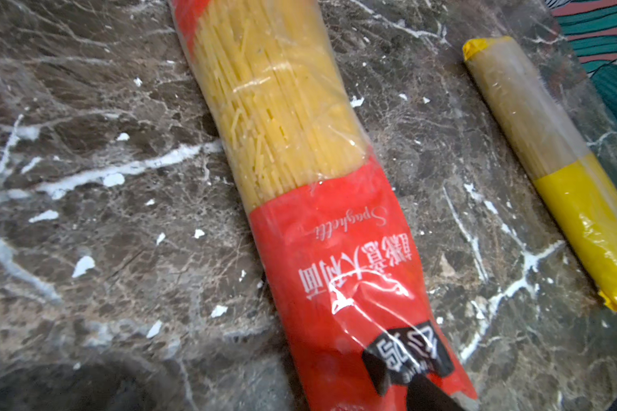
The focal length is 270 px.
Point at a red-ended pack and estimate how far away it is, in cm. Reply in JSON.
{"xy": [336, 247], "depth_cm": 10.9}
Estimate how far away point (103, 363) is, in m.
0.10
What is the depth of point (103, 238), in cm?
11.1
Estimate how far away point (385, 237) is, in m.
0.12
